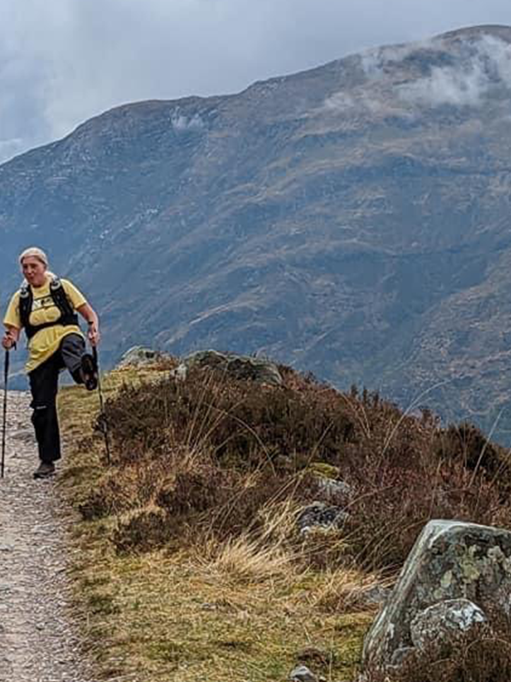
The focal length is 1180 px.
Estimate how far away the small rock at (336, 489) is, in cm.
971.1
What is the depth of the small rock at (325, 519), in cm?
889.8
